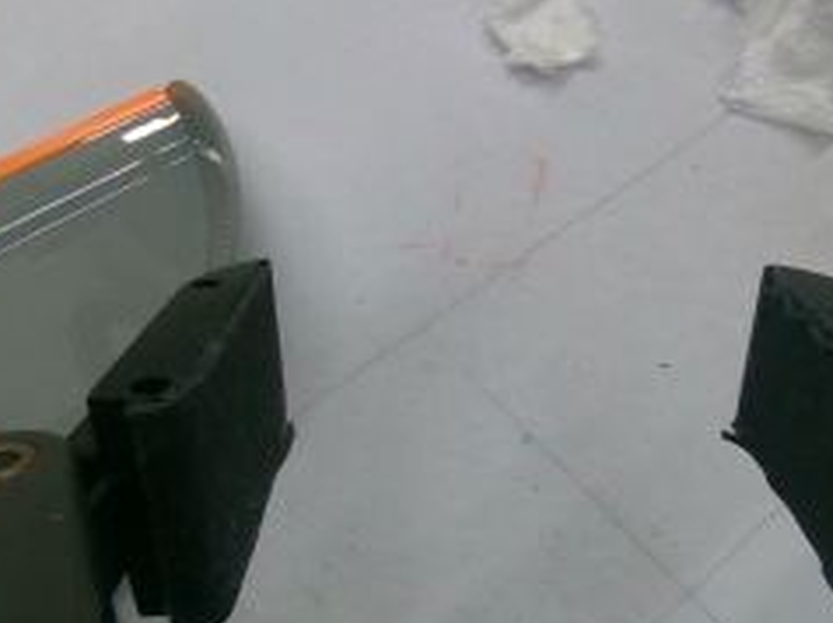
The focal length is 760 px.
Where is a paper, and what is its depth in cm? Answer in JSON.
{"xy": [544, 26], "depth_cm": 25.7}
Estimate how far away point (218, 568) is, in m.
0.085
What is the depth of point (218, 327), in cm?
9.1
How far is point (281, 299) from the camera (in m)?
0.209
